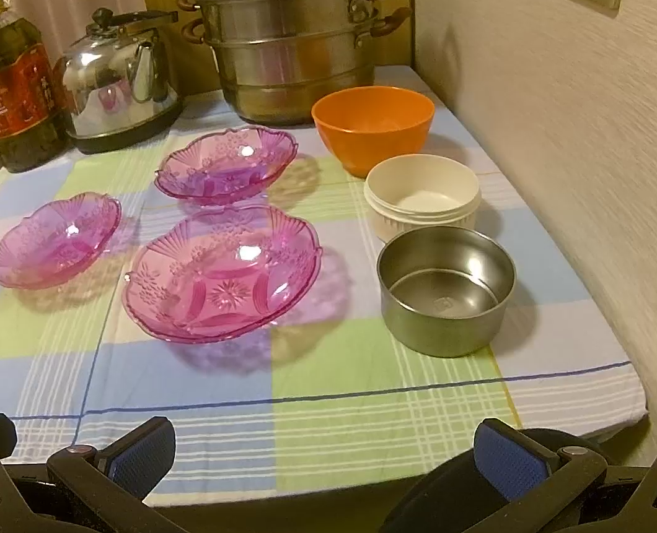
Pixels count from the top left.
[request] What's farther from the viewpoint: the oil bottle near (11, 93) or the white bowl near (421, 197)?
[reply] The oil bottle
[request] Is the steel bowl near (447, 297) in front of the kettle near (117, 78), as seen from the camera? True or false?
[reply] True
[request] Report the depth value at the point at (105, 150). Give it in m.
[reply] 0.695 m
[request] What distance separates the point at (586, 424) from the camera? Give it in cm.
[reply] 28.1 cm
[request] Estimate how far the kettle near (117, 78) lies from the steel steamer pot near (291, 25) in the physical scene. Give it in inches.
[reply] 11.5 in
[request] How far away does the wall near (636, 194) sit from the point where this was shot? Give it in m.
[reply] 0.295 m
